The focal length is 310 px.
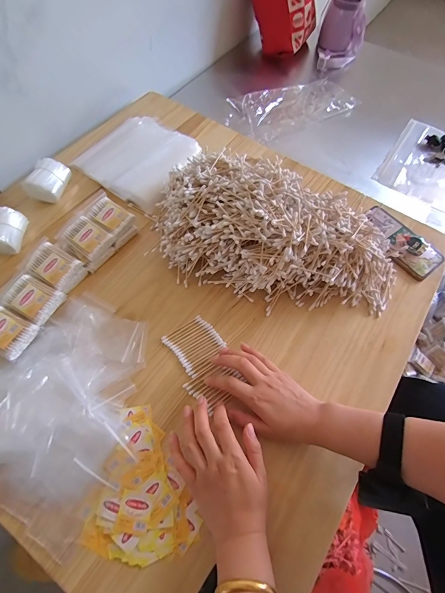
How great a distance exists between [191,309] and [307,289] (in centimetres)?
19.0

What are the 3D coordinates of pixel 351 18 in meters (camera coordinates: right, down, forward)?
(0.398, -0.858, 0.949)

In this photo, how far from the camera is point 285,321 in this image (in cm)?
49.5

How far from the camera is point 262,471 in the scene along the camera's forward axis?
0.369 metres

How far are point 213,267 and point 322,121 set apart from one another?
63.1 cm

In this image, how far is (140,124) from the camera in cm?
68.4

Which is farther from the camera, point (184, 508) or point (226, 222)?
point (226, 222)

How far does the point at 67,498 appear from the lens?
37.2cm

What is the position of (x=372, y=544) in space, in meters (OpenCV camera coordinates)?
(0.378, 0.625, 0.775)

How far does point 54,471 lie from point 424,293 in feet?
2.028

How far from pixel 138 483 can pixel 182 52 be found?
1084 millimetres

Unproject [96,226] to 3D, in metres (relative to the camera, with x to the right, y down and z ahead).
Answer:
(-0.212, -0.118, 0.519)

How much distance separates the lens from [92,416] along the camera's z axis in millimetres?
404

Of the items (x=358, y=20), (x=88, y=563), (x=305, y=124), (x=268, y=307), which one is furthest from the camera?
(x=358, y=20)

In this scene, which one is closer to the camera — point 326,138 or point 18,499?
point 18,499

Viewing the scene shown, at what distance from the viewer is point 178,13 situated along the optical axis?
0.824 metres

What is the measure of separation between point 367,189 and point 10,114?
775 millimetres

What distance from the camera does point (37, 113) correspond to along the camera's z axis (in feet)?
1.932

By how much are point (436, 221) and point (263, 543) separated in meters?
0.712

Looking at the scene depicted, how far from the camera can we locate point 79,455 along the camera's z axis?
1.271ft

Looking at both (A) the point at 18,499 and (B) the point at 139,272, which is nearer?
(A) the point at 18,499

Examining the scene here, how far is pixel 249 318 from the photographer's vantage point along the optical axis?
497 millimetres

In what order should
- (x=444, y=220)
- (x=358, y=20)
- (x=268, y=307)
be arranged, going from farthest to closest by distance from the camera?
(x=358, y=20) → (x=444, y=220) → (x=268, y=307)
